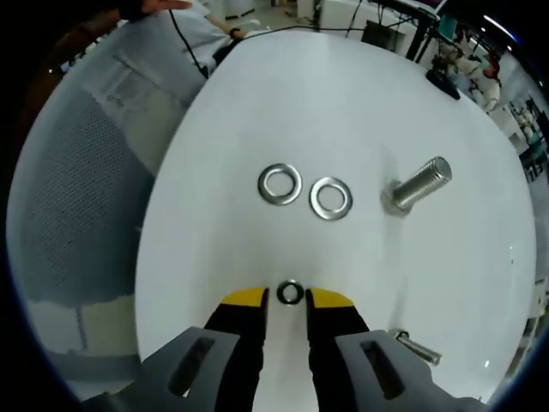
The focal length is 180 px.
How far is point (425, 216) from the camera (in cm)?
13.2
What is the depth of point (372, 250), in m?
0.12
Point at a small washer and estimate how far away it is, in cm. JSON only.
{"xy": [280, 167], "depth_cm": 14.6}
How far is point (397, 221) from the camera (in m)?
0.13
